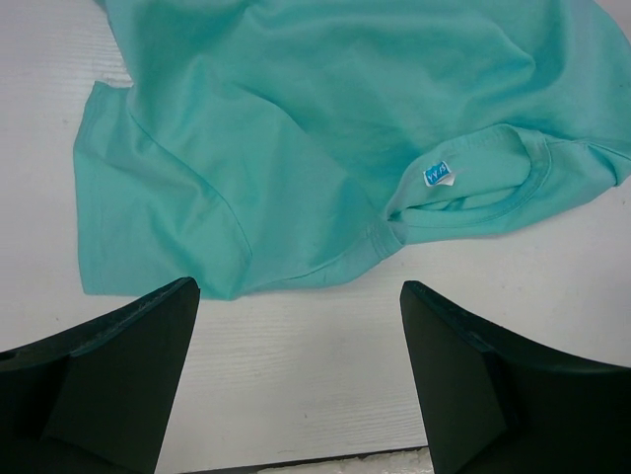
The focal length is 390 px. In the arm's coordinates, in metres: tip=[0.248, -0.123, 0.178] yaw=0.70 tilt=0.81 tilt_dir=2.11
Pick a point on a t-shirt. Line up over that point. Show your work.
T-shirt: at (290, 140)
Where the gripper would land: (273, 251)
Offset right in the picture ≈ 0.014 m
Offset up in the picture ≈ 0.081 m
Picture right, in the arm's axes = (cos(yaw), sin(yaw)) = (cos(0.70), sin(0.70)) = (0.765, 0.644)
Picture up, in the arm's axes = (-sin(yaw), cos(yaw)) = (-0.644, 0.765)
Move = offset right · picture right + offset up · picture up = 0.014 · (0.765, 0.644) + 0.081 · (-0.644, 0.765) = (-0.041, 0.071) m
New position = tip + move = (0.248, -0.123) + (-0.041, 0.071) = (0.207, -0.052) m
Distance to move = √((-0.041)² + 0.071²) = 0.082 m
Already lined up (within 0.02 m)? 0.082 ≥ 0.02, so no
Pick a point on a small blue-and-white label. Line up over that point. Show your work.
Small blue-and-white label: at (439, 172)
Where the gripper would land: (273, 251)
Offset right in the picture ≈ 0.123 m
Offset up in the picture ≈ 0.058 m
Picture right, in the arm's axes = (cos(yaw), sin(yaw)) = (cos(0.70), sin(0.70)) = (0.765, 0.644)
Picture up, in the arm's axes = (-sin(yaw), cos(yaw)) = (-0.644, 0.765)
Move = offset right · picture right + offset up · picture up = 0.123 · (0.765, 0.644) + 0.058 · (-0.644, 0.765) = (0.057, 0.124) m
New position = tip + move = (0.248, -0.123) + (0.057, 0.124) = (0.305, 0.001) m
Distance to move = √(0.057² + 0.124²) = 0.136 m
Already lined up (within 0.02 m)? 0.136 ≥ 0.02, so no
